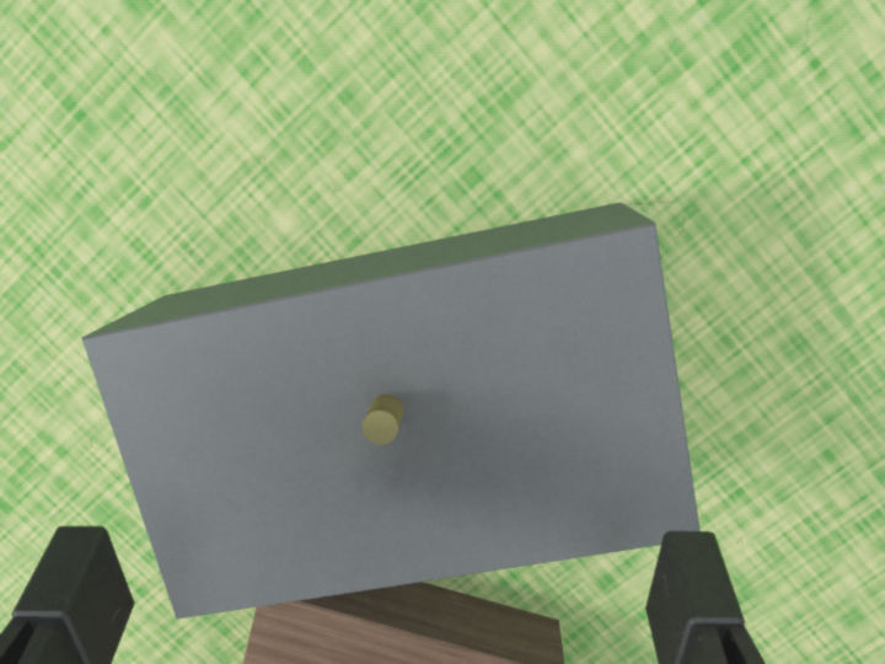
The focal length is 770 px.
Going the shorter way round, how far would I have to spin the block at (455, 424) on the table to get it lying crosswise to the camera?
Approx. 12°
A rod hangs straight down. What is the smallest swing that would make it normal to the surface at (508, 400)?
Approx. 0°
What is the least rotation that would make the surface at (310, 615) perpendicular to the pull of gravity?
Approx. 0°
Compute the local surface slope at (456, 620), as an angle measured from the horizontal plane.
Approx. 90°
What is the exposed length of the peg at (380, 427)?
Approx. 1.0 cm
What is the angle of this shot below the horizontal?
Approx. 75°
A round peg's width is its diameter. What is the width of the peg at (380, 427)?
Approx. 0.7 cm
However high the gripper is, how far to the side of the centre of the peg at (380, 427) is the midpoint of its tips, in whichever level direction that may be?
Approx. 1.4 cm
